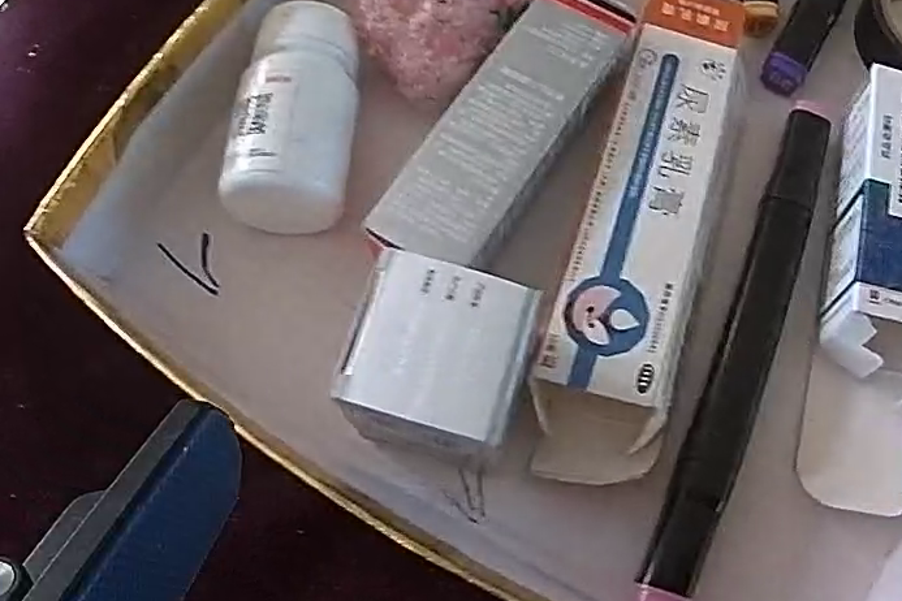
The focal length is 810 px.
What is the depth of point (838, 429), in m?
0.193
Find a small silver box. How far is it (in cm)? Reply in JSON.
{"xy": [437, 366], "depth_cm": 15.4}
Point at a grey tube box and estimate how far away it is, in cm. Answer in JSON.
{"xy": [509, 119], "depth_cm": 20.0}
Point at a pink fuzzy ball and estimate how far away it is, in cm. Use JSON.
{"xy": [444, 8], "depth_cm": 21.6}
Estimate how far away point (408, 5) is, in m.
0.214
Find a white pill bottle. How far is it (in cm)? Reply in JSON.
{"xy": [288, 119], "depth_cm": 19.5}
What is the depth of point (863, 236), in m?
0.185
